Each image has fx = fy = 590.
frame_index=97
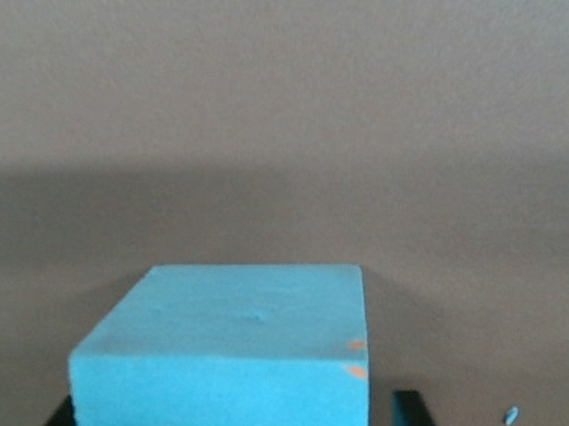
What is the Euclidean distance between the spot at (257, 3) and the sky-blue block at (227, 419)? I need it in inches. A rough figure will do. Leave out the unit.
4
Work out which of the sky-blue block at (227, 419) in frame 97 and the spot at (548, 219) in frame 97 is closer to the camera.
sky-blue block at (227, 419) in frame 97
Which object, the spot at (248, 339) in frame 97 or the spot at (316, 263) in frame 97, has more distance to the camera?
spot at (316, 263) in frame 97
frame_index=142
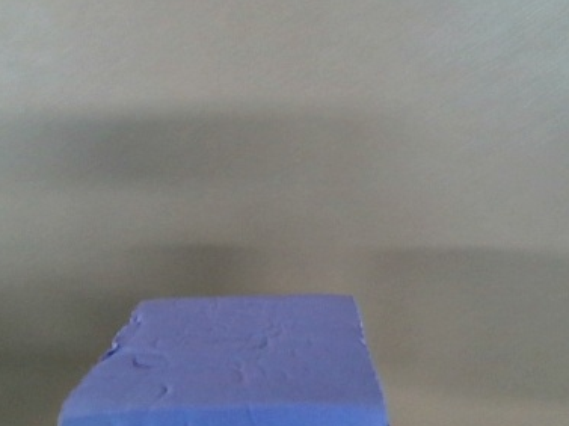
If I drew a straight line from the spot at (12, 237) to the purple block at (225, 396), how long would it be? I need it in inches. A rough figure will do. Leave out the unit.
8
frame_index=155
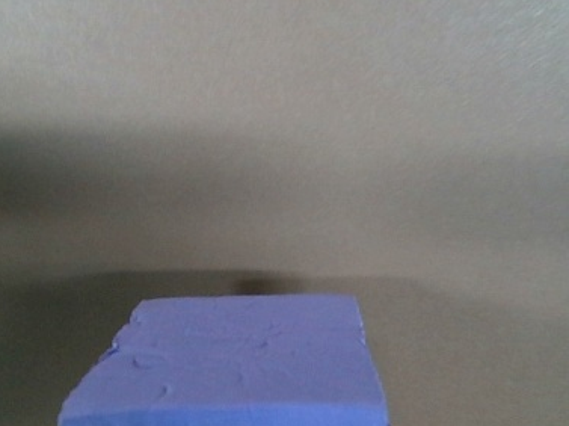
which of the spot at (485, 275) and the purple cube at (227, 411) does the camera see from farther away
spot at (485, 275)
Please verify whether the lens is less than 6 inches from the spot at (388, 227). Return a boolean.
false
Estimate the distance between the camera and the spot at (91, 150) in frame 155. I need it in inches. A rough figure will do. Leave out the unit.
8
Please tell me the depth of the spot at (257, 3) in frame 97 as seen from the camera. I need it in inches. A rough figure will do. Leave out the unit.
6
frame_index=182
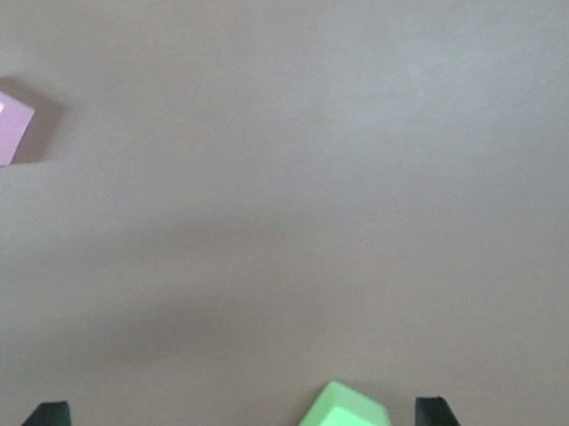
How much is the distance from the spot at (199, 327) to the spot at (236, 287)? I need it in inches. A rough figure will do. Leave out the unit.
2
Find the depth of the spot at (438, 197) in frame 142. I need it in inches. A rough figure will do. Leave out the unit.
10
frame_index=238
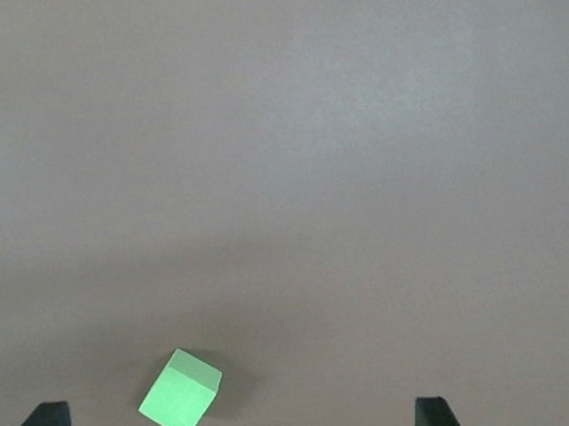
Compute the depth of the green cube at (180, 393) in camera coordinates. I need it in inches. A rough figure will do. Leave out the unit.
24
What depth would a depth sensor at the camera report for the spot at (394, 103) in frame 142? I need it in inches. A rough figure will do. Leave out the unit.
9
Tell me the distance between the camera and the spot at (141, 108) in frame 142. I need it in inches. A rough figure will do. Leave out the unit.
10
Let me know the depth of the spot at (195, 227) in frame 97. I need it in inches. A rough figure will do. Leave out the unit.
7
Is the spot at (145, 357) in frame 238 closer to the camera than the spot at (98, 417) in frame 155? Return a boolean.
false
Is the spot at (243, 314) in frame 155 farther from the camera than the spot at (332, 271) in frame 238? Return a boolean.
false
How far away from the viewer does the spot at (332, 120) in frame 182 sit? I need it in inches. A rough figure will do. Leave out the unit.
21
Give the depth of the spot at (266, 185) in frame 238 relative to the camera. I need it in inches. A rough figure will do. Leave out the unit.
26
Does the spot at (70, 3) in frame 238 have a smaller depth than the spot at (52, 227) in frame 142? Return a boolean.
false
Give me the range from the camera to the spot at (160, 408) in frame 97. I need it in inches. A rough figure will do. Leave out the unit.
5
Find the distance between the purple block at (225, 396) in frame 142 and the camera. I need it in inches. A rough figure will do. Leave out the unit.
4
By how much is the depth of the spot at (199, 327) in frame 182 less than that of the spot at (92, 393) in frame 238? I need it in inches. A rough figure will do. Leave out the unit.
4
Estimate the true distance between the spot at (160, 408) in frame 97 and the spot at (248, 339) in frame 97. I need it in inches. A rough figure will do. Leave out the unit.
1
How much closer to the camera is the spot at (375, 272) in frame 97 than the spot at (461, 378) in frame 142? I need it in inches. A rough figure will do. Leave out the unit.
4
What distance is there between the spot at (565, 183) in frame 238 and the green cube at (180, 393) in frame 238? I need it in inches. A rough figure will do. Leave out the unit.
19
